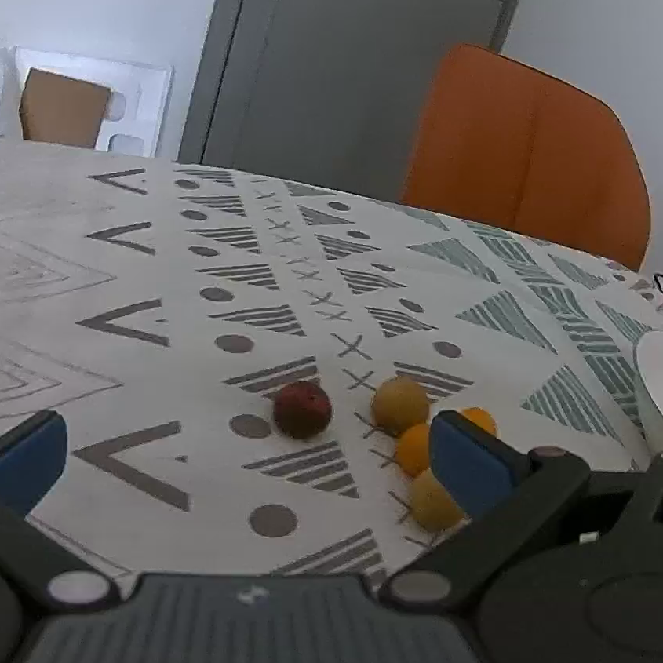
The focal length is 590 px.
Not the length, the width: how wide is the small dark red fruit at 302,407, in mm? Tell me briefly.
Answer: The small dark red fruit at 302,407 is approximately 25 millimeters in width.
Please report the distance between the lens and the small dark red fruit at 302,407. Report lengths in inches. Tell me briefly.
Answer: Along the camera's viewing axis, the small dark red fruit at 302,407 is 9.5 inches out.
